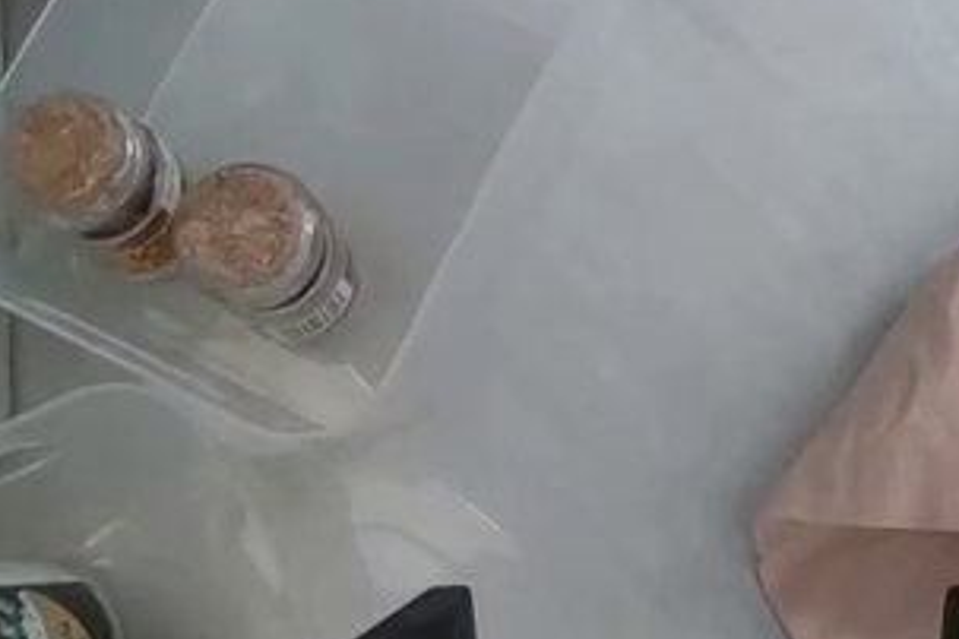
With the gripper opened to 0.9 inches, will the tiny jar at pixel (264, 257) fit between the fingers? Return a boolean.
False

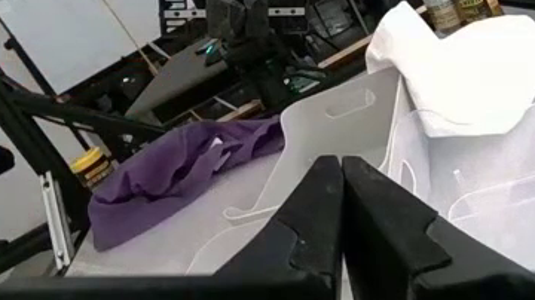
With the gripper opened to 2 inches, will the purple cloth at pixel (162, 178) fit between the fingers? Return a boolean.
False

